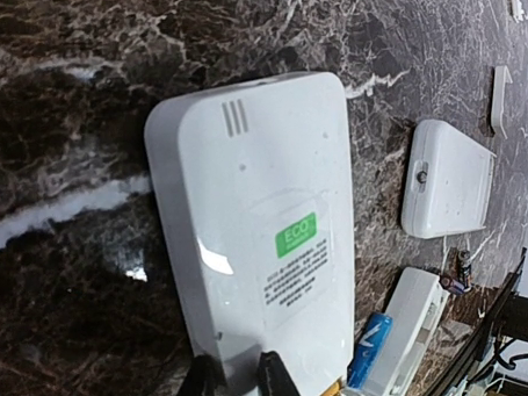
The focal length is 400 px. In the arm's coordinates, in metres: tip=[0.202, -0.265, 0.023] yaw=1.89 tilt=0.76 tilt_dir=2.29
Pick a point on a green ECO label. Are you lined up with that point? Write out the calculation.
Green ECO label: at (298, 232)
Going straight down, the gripper lands at: (203, 346)
Offset right in the picture ≈ 0.017 m
Offset up in the picture ≈ 0.035 m
Picture right, in the arm's axes = (cos(yaw), sin(yaw)) = (cos(1.89), sin(1.89)) = (-0.314, 0.949)
Picture up, in the arm's axes = (-sin(yaw), cos(yaw)) = (-0.949, -0.314)
Move = offset right × picture right + offset up × picture up = 0.017 × (-0.314, 0.949) + 0.035 × (-0.949, -0.314) = (-0.039, 0.005) m
Goal = tip + move = (0.202, -0.265) + (-0.039, 0.005) = (0.163, -0.260) m
Distance to move = √((-0.039)² + 0.005²) = 0.039 m
Lined up (within 0.02 m)? 0.039 ≥ 0.02, so no
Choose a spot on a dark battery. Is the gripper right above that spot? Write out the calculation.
Dark battery: at (463, 256)
Going straight down, the gripper lands at: (203, 346)
Offset right in the picture ≈ 0.225 m
Offset up in the picture ≈ -0.043 m (as if seen from straight overhead; perspective puts the point's pixel above the landing spot)
Picture right, in the arm's axes = (cos(yaw), sin(yaw)) = (cos(1.89), sin(1.89)) = (-0.314, 0.949)
Picture up, in the arm's axes = (-sin(yaw), cos(yaw)) = (-0.949, -0.314)
Move = offset right × picture right + offset up × picture up = 0.225 × (-0.314, 0.949) + (-0.043) × (-0.949, -0.314) = (-0.030, 0.227) m
Goal = tip + move = (0.202, -0.265) + (-0.030, 0.227) = (0.172, -0.038) m
Distance to move = √((-0.030)² + 0.227²) = 0.229 m
Lined up (within 0.02 m)? 0.229 ≥ 0.02, so no
